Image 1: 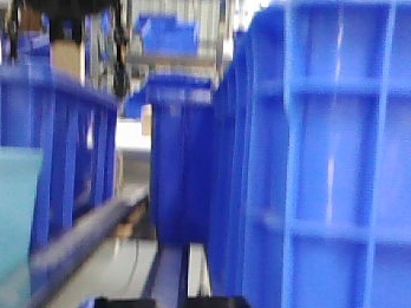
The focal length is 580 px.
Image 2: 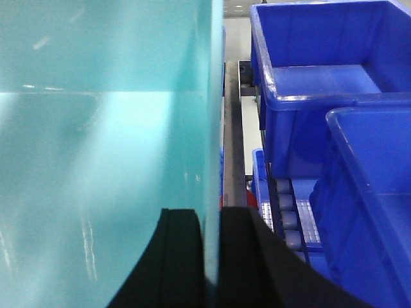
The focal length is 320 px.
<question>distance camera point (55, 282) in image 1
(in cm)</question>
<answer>38 cm</answer>
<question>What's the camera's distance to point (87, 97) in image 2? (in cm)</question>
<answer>26 cm</answer>
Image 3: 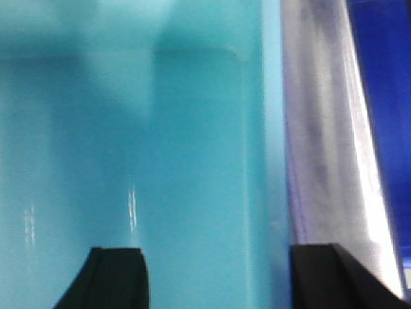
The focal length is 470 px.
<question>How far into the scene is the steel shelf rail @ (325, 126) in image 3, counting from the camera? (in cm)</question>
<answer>21 cm</answer>
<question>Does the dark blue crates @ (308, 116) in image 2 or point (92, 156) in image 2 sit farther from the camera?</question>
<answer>The dark blue crates @ (308, 116) in image 2</answer>
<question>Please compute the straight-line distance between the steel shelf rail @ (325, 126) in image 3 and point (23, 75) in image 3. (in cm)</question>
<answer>14 cm</answer>
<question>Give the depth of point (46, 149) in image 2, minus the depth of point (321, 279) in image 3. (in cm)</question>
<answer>12 cm</answer>
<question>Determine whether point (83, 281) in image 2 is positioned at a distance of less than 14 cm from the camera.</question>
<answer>No</answer>
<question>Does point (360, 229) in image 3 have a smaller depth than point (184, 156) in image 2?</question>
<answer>Yes</answer>
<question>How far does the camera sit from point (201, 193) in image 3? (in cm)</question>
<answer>21 cm</answer>
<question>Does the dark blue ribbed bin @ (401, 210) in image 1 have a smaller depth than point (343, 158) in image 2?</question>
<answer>Yes</answer>
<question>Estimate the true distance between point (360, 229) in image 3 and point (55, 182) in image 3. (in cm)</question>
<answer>13 cm</answer>
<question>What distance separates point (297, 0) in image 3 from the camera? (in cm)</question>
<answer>23 cm</answer>
